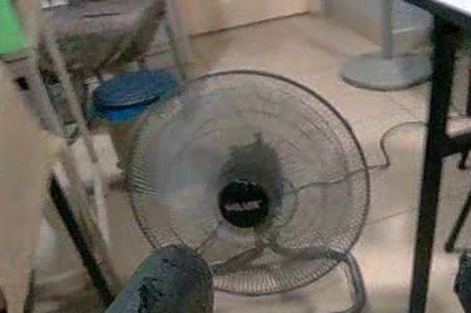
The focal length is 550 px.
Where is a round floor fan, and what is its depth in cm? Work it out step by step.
Location: (247, 169)
Edge pixels: (137, 217), (369, 186)
Apparent span = √((369 − 137)² + (217 − 186)²) = 234 px
True span ≈ 42.7 cm
Depth = focal length × true span / apparent span = 550 × 42.7 / 234 = 100.4 cm
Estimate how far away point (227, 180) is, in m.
0.956
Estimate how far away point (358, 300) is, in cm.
111.8
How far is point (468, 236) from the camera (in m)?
1.262
